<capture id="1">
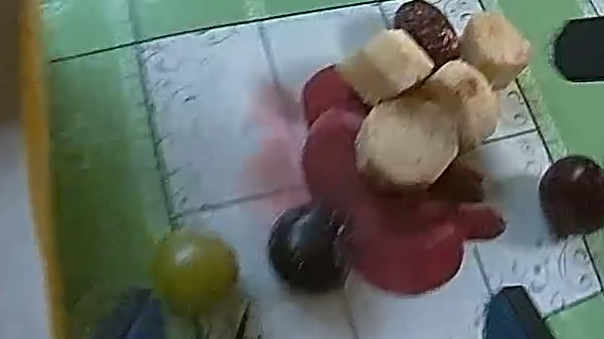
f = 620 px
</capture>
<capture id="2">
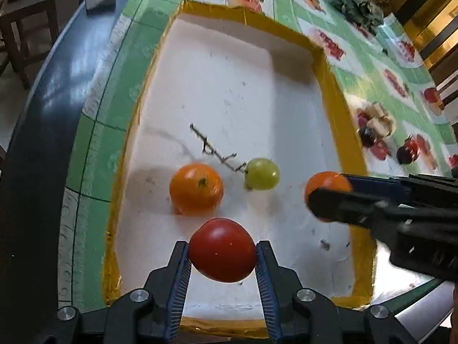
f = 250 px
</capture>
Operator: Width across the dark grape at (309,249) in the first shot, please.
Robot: 22 mm
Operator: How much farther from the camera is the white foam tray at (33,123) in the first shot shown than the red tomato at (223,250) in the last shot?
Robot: 51 mm
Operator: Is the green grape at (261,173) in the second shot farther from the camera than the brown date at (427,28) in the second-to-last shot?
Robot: nope
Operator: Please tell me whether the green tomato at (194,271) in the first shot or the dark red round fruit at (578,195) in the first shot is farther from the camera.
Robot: the dark red round fruit
